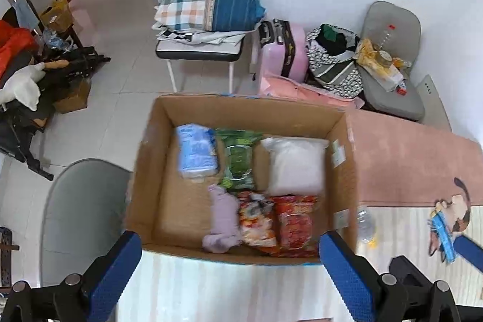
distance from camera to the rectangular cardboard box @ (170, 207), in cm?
around 37.3 centimeters

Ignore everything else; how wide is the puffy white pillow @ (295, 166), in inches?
around 3.7 inches

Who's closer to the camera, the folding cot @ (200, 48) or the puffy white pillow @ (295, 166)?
the puffy white pillow

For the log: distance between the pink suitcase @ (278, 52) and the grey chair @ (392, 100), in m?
around 0.574 meters

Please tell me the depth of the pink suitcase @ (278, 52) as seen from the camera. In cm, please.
around 83.3 centimeters

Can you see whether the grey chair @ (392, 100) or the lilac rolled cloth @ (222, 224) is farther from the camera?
the grey chair

